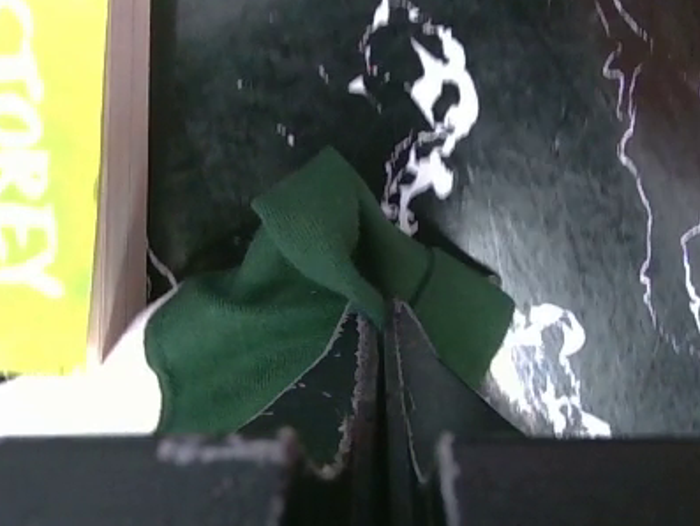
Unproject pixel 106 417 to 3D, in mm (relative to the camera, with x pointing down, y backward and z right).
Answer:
(39, -179, -61)

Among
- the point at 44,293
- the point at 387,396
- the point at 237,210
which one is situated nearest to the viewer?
the point at 387,396

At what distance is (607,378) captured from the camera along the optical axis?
19.1 cm

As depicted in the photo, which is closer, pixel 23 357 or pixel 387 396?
pixel 387 396

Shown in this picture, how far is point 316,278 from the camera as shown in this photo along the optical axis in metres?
0.158

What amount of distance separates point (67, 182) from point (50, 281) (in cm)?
2.3

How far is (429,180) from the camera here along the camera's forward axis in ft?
0.594

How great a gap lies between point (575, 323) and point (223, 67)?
0.116 meters

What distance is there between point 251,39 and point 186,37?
0.054 feet

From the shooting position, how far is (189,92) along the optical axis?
0.585ft

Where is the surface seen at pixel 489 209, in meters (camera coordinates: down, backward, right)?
(-0.014, -0.182, 0.037)

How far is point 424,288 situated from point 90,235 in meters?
0.080

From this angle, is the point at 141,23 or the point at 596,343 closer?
the point at 141,23

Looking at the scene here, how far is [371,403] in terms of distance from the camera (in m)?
0.092

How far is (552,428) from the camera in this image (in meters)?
0.195

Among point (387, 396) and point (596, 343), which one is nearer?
point (387, 396)

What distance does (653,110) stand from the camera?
17.5 centimetres

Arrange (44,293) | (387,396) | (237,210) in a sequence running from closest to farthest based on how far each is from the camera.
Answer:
1. (387,396)
2. (44,293)
3. (237,210)

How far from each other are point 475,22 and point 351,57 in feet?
0.108

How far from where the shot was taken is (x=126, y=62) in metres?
0.161

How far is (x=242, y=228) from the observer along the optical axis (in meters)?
0.185

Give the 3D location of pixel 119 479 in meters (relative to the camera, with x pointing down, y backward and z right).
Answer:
(0.010, -0.034, -0.011)
